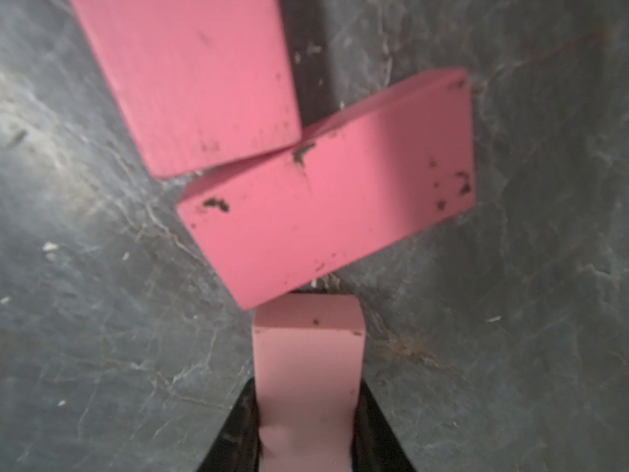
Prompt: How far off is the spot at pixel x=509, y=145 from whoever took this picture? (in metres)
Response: Around 0.076m

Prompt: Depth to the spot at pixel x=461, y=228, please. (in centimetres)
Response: Around 8.5cm

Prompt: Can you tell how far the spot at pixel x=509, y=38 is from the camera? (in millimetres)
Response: Around 64mm

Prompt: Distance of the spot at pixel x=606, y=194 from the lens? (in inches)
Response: Around 3.6in

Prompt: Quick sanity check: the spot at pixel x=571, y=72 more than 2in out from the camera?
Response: Yes

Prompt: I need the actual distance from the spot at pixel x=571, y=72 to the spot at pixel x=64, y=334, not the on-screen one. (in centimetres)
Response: Around 14.9cm

